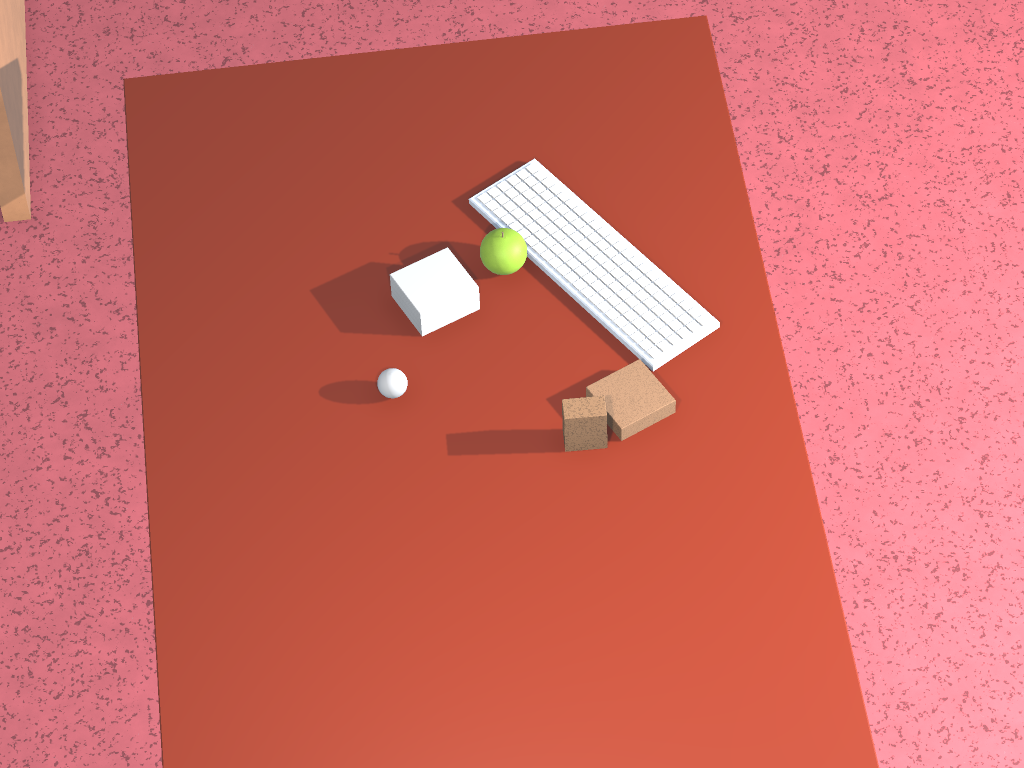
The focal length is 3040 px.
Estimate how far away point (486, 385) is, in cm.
444.1
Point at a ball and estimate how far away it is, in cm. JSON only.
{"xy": [392, 383], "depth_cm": 439.9}
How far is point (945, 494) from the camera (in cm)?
537.2
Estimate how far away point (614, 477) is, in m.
4.328
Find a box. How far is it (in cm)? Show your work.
Position in the image: (584, 423)
Edges: (563, 425), (606, 421)
Size in the image = sqrt((606 - 563)**2 + (425 - 421)**2) = 43 px
Physical size ~ 6.1 cm
Depth = focal length * physical size / size in the image = 3040 * 6.1 / 43 = 431.3 cm
